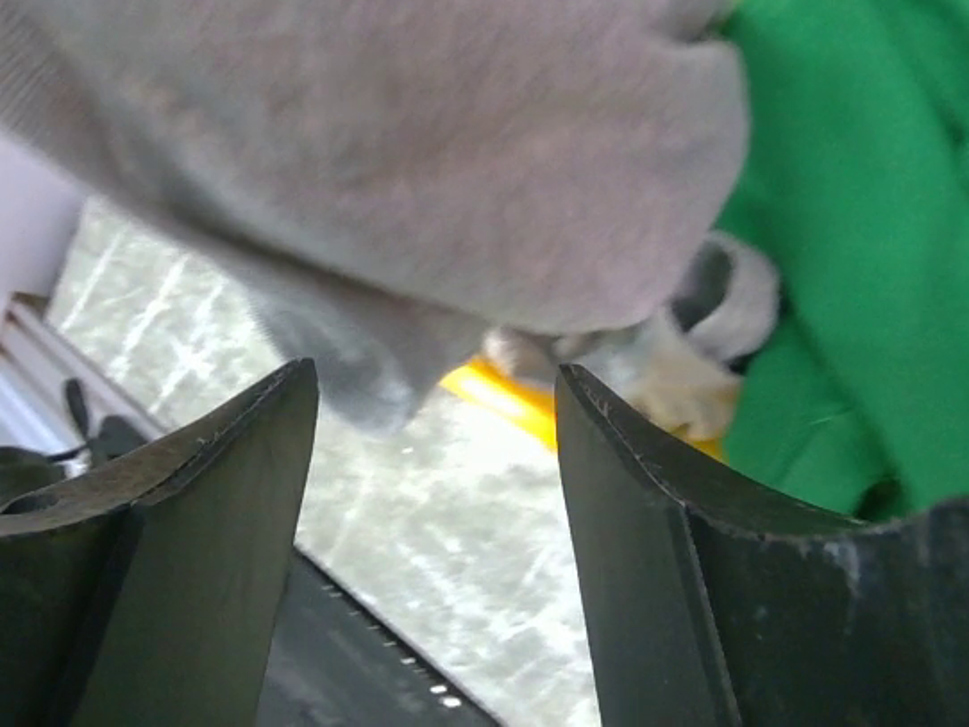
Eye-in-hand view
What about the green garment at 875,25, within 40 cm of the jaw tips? yep
